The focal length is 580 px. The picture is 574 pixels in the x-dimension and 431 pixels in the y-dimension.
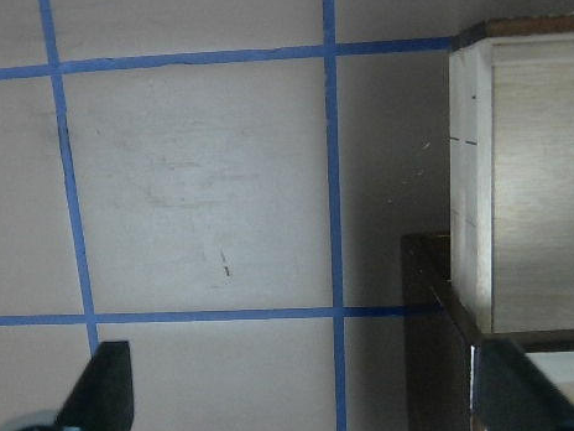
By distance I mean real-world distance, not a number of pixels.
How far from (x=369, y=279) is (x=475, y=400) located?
0.387 m

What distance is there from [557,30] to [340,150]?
8.78 inches

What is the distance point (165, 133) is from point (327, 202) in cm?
15.6

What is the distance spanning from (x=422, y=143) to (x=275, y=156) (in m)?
0.128

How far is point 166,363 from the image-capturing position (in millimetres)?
563

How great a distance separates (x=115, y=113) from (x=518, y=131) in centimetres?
32.7

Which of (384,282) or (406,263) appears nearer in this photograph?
(406,263)

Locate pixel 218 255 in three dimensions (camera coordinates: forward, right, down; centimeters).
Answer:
(53.3, -6.4, 3.7)

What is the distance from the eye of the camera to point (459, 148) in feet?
1.213

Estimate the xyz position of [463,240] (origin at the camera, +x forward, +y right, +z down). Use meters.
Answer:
(0.374, 0.112, 0.016)

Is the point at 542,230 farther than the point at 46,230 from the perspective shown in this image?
No

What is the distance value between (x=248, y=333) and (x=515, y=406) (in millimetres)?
442

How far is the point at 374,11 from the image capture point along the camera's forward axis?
0.477m

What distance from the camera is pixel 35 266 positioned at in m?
0.541

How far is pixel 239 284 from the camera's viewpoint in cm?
54.0

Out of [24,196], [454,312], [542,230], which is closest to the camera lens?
[454,312]

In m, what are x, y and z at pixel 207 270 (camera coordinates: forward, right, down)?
(0.537, -0.074, 0.051)

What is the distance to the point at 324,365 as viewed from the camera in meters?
0.558

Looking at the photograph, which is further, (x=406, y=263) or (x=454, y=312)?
(x=406, y=263)

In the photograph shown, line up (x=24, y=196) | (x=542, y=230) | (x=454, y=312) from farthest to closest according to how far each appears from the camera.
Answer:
(x=24, y=196) > (x=542, y=230) > (x=454, y=312)

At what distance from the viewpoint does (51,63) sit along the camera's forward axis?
1.617 feet

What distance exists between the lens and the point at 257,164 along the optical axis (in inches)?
20.12

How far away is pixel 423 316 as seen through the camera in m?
0.440
